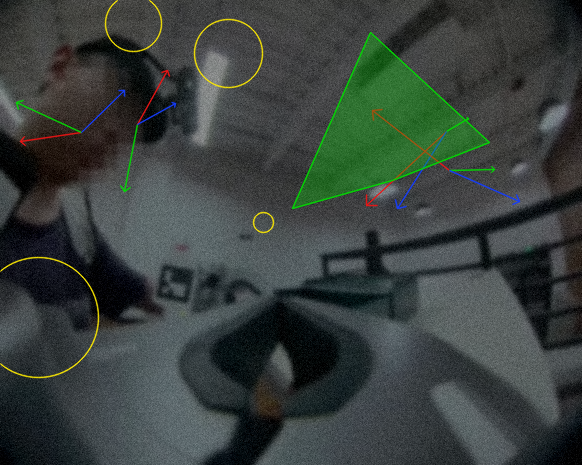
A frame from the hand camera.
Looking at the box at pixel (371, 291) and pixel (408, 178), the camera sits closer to the box at pixel (371, 291).
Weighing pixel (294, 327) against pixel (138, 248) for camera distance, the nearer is pixel (294, 327).
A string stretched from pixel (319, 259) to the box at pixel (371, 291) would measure 3.1 metres.
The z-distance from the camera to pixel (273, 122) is 2.1 metres.
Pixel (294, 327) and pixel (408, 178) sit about 4.9 metres from each other.
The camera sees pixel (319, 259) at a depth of 3.2 metres.
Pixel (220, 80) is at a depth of 1.0 metres.
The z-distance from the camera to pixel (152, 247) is 1.9 metres.
